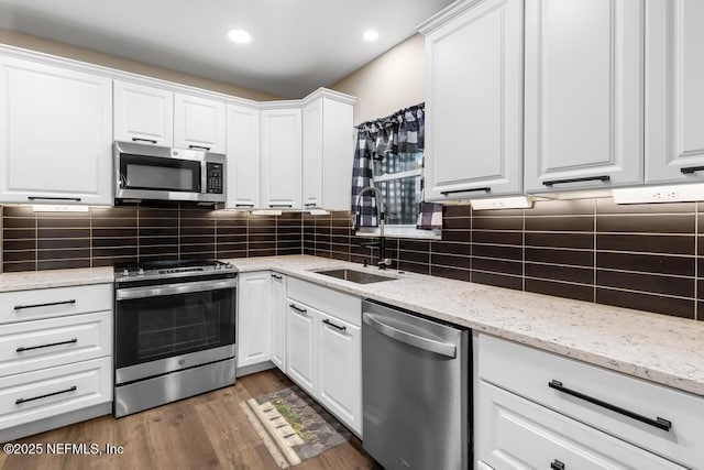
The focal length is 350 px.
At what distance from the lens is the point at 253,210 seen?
3.31 m

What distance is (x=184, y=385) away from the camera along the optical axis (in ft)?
8.14

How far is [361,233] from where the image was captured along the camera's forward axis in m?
3.08

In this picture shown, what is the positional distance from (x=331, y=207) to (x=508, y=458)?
7.37 ft

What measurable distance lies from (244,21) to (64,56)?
4.88 feet

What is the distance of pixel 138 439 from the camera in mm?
2029

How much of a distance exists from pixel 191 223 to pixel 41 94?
4.40 ft

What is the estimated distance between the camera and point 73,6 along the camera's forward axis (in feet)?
7.09

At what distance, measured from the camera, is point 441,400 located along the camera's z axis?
139 centimetres

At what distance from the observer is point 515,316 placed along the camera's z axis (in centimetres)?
136

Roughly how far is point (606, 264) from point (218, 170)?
2675mm

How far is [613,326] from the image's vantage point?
1.23 meters

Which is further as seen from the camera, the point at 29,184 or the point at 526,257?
the point at 29,184

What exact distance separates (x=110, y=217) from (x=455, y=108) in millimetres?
2729

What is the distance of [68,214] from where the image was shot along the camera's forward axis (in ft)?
8.68

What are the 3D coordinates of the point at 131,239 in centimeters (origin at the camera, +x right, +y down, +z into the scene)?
(-183, 4, 289)

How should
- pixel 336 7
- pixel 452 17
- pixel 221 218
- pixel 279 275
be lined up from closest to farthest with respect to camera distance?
pixel 452 17
pixel 336 7
pixel 279 275
pixel 221 218

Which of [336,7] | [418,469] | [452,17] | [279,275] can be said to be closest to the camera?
[418,469]

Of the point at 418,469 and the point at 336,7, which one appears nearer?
the point at 418,469

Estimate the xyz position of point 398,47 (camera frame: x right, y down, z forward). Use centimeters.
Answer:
(36, -144, 268)

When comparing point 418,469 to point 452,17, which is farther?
point 452,17

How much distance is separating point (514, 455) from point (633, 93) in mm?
1284

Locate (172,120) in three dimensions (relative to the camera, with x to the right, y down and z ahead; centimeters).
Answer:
(-142, -90, 275)
